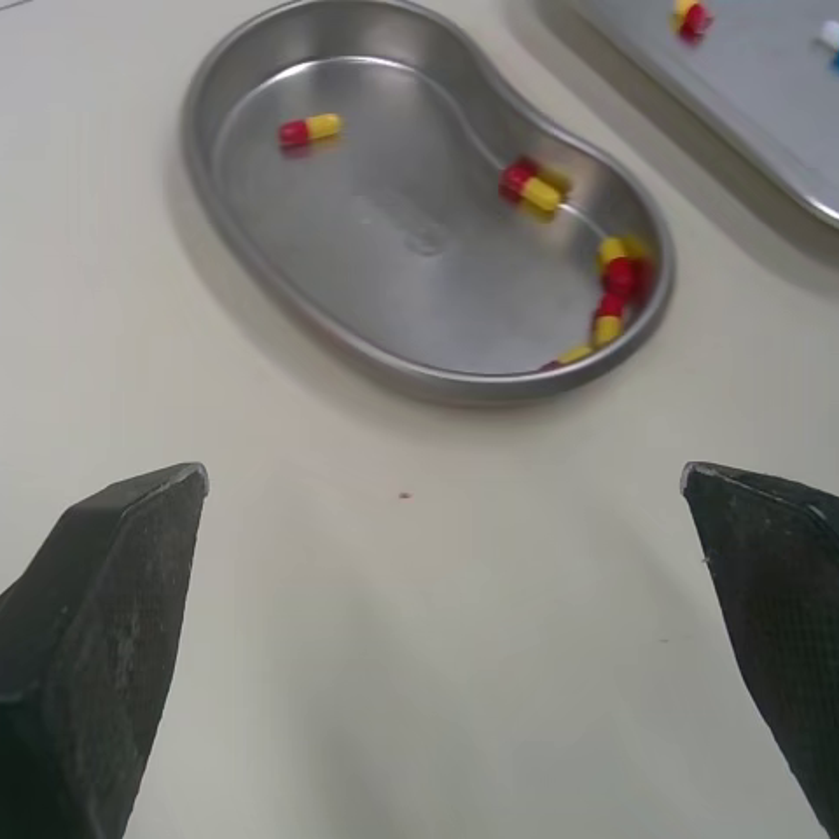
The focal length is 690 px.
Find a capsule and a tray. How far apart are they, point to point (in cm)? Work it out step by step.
Capsule: at (310, 130), depth ≈ 25.0 cm
Tray: at (380, 231), depth ≈ 23.6 cm
Difference across the image ≈ 4.8 cm
Depth difference = 25.0 − 23.6 = 1.4 cm
Total distance = √(difference across the image² + depth difference²) = √(4.8² + 1.4²) = 5.0 cm
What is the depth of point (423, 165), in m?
0.249
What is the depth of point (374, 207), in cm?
24.1
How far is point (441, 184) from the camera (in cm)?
24.6
